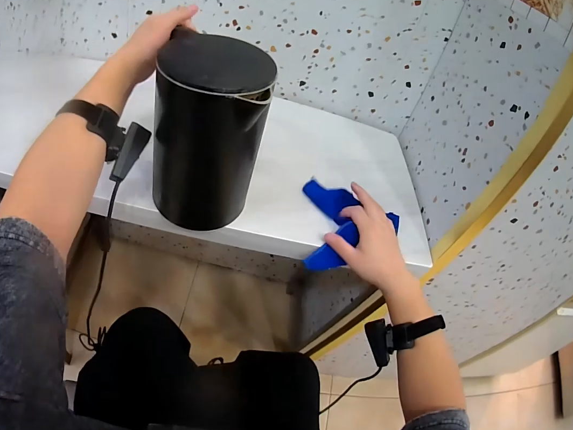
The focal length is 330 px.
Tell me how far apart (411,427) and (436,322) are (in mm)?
149

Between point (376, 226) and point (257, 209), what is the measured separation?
0.596 ft

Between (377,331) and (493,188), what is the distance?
0.884 ft

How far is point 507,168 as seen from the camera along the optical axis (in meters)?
0.40

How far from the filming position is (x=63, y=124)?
10.34 inches

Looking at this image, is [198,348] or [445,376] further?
[198,348]

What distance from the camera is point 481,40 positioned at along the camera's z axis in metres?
0.47

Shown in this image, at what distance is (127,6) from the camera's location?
1.822ft

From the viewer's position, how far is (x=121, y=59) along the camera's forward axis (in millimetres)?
304

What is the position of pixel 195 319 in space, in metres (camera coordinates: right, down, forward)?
(-0.323, 0.390, 1.148)

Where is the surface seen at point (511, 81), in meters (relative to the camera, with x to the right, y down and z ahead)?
(0.365, -0.192, 0.400)

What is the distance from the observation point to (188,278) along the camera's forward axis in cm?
127.7

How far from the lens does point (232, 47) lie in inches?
12.99

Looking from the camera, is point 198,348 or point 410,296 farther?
point 198,348

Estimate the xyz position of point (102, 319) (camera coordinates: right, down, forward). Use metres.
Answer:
(-0.623, 0.381, 0.990)

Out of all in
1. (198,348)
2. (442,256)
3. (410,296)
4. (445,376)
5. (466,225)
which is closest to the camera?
(445,376)

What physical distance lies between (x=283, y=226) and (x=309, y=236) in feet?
0.14

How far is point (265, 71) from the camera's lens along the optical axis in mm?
322

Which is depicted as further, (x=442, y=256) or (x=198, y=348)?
(x=198, y=348)

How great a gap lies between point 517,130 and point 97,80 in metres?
0.55

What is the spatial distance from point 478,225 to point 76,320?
1205mm

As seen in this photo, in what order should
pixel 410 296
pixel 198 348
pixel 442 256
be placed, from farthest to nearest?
pixel 198 348 → pixel 442 256 → pixel 410 296

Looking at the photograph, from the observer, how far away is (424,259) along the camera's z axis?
53.6cm
